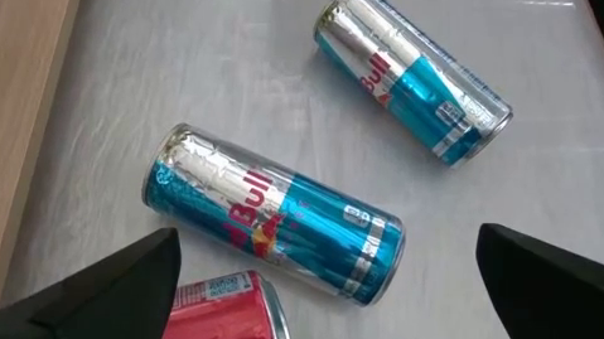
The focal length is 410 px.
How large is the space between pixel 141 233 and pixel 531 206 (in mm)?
263

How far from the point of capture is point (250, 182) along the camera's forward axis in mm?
208

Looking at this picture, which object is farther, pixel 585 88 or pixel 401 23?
pixel 585 88

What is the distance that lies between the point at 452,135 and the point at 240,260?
0.150m

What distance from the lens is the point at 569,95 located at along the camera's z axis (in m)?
0.339

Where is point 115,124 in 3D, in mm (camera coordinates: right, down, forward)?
(-123, -30, 267)

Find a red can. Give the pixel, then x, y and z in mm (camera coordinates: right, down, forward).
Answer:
(222, 335), at (-33, 69, 167)

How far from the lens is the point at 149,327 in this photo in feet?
0.279

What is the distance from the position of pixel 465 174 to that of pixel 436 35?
123 mm

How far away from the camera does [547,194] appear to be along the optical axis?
0.298 m

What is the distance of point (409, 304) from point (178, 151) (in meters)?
0.163

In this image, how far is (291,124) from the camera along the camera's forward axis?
0.288m

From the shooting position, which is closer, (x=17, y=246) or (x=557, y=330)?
(x=557, y=330)

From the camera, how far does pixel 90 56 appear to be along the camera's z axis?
0.284 m

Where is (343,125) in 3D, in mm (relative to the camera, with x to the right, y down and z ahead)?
(29, -31, 294)

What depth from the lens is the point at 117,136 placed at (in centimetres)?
26.3

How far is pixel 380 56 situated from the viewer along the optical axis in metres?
0.266

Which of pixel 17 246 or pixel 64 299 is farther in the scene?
pixel 17 246
